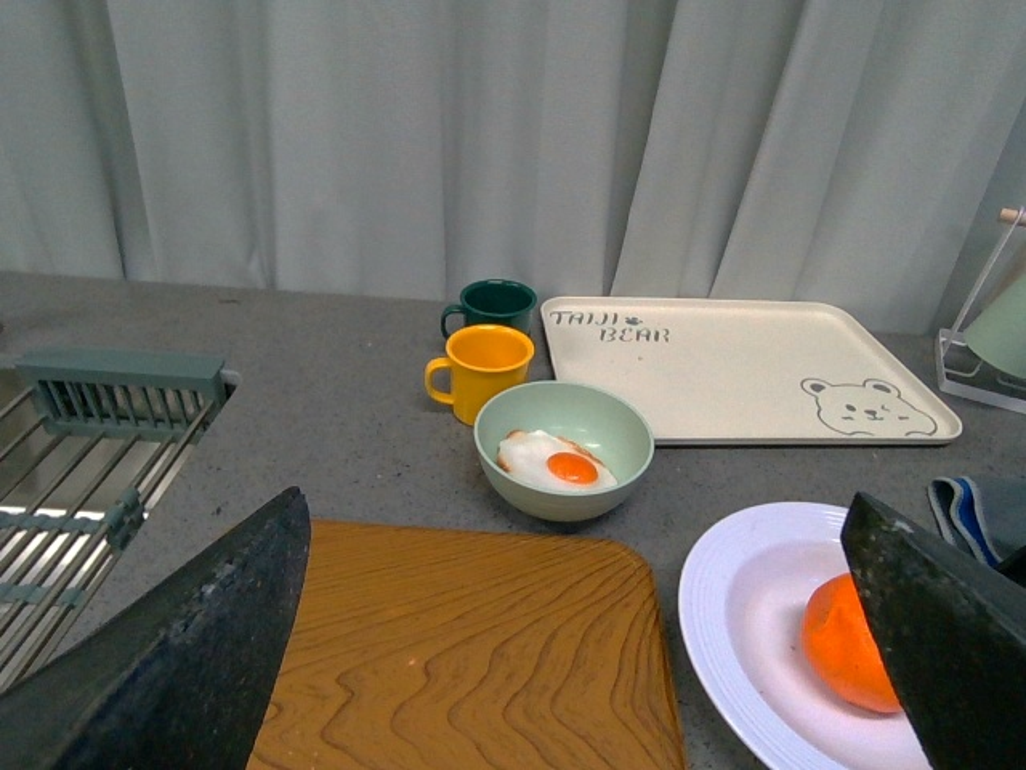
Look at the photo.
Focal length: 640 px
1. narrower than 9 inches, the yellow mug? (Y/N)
Y
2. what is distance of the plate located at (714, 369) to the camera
Approximately 26.4 inches.
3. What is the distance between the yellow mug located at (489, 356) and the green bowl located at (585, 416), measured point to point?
About 4.4 inches apart.
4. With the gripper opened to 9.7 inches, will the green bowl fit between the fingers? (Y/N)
Y
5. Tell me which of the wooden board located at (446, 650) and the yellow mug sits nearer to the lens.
The wooden board is closest.
